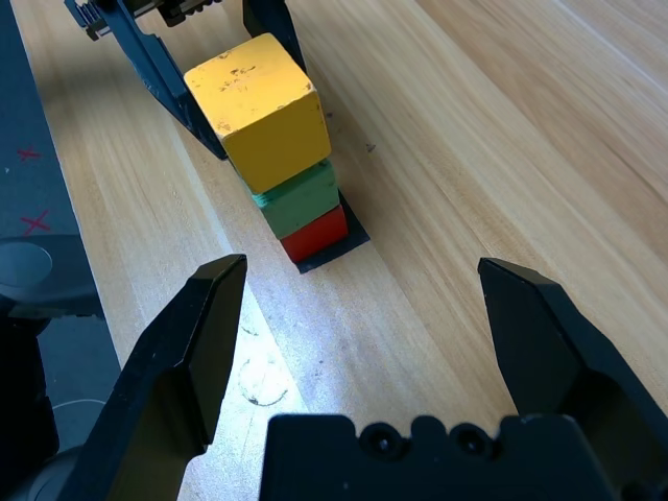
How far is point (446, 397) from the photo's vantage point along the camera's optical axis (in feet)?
0.704

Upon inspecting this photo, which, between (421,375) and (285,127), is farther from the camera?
(421,375)

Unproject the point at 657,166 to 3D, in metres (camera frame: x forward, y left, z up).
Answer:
(0.250, -0.202, 0.052)

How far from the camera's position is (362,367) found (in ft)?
0.754

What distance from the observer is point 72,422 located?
971 millimetres

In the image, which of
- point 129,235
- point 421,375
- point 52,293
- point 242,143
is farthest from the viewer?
point 52,293

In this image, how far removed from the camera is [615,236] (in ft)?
0.776

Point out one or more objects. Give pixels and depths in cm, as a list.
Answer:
- green block (302,198): 20.4 cm
- red block (312,232): 23.8 cm

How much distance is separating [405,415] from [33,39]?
452 mm

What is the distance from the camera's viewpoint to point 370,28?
0.340 meters

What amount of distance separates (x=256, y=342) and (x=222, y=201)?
102 mm

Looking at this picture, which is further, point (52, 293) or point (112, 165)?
point (52, 293)

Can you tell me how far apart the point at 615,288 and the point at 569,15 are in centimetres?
22.6

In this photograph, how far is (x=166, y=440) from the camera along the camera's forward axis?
0.078 m

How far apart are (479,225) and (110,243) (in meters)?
0.245

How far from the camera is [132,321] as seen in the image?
255mm

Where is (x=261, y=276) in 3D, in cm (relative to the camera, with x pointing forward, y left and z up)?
(26.1, 4.2, -1.6)

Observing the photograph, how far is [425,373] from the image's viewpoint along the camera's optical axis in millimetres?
223
